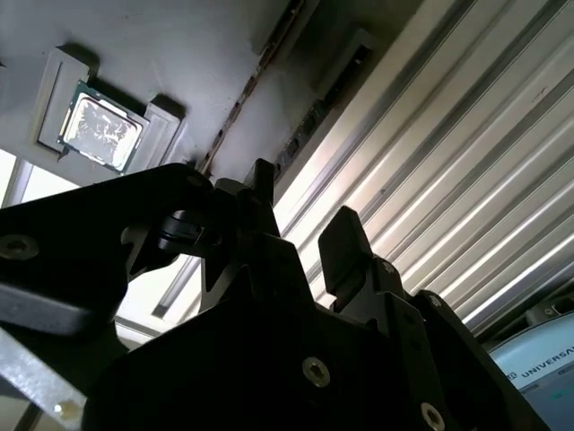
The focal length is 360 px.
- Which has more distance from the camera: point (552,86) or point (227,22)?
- Point (552,86)
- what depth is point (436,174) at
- Roughly 22.1 centimeters
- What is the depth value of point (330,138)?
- Roughly 20.5 centimeters
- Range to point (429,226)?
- Roughly 24.1 centimeters
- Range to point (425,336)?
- Roughly 8.7 centimeters
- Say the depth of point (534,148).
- Roughly 21.5 centimeters
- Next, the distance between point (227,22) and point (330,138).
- Roughly 8.1 centimeters
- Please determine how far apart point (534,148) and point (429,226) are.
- Roughly 7.7 centimeters
